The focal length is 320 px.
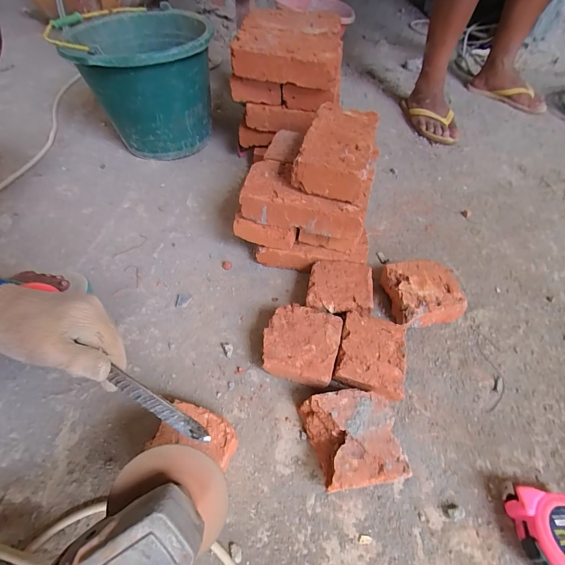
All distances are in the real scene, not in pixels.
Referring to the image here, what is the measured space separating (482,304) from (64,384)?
652mm

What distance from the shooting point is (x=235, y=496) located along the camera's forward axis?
37.6cm

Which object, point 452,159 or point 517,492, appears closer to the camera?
point 517,492

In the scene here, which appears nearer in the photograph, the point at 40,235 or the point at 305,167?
the point at 305,167

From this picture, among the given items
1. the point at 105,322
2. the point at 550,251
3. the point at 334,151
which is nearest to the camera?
the point at 105,322

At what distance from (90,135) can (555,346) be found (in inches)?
41.99

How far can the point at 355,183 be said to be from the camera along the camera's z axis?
42.5 centimetres

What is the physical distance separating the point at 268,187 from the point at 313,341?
9.31 inches

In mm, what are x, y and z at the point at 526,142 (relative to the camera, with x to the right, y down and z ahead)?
(611, -350, 795)

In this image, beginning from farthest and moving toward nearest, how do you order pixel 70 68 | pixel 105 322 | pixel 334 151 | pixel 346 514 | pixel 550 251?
pixel 70 68 → pixel 550 251 → pixel 334 151 → pixel 346 514 → pixel 105 322

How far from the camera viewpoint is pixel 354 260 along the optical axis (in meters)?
0.533

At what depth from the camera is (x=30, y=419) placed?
409 millimetres

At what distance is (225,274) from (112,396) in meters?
0.254

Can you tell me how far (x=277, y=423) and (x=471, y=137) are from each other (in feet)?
2.734

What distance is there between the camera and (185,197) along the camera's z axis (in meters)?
0.663

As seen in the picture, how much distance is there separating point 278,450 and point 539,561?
288 millimetres

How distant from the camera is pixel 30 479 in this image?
368mm

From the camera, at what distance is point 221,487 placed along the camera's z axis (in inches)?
10.12

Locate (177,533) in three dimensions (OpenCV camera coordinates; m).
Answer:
(-0.068, 0.161, 0.205)

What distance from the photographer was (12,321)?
302mm

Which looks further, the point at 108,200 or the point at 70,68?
the point at 70,68

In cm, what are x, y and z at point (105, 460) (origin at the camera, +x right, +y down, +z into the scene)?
(-21.7, 21.8, 38.9)

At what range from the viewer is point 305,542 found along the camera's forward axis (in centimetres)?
35.6
